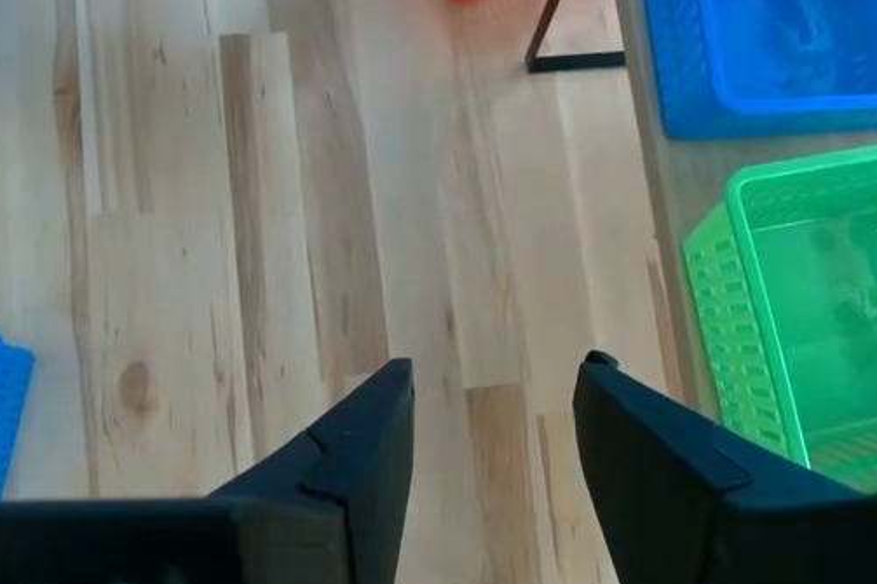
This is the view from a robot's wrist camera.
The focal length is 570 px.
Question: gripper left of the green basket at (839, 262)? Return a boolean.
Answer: True

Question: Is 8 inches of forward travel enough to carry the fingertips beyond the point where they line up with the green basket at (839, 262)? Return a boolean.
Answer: True

